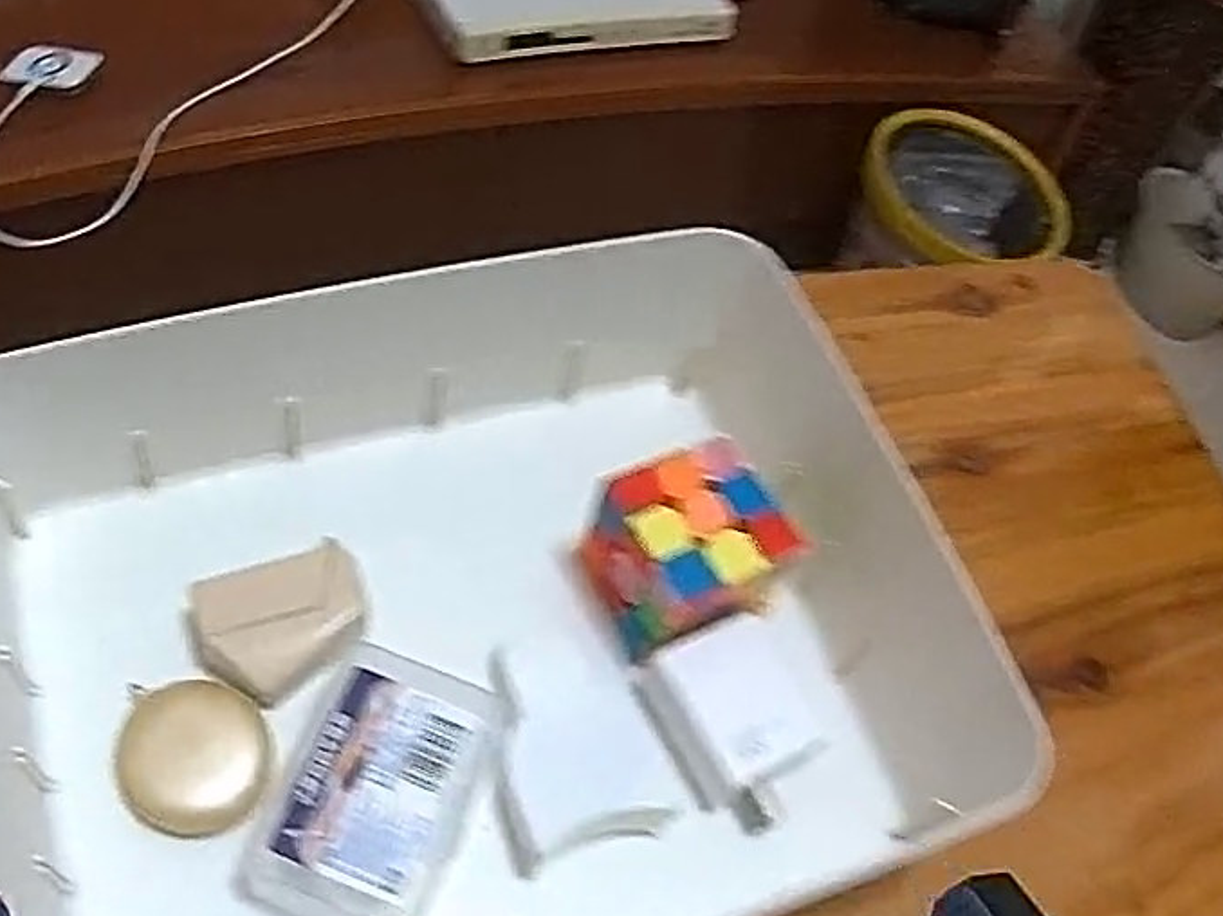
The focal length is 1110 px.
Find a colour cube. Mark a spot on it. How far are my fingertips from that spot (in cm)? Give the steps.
Where the fingertips would meet: at (457, 860), depth ≈ 13.1 cm
Colour cube: at (682, 541), depth ≈ 36.4 cm
Ahead = object depth - fingertip depth = 36.4 - 13.1 = 23.3 cm
Right of the fingertips ≈ 7.4 cm
Down from the fingertips ≈ -4.5 cm
Total distance = sqrt(ahead^2 + right^2 + down^2) = sqrt(23.3^2 + 7.4^2 + (-4.5)^2) = 24.9 cm
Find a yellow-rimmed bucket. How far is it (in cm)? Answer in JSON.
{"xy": [942, 183], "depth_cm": 116.1}
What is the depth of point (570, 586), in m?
0.412
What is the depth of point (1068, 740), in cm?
40.0
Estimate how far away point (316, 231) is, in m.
1.103
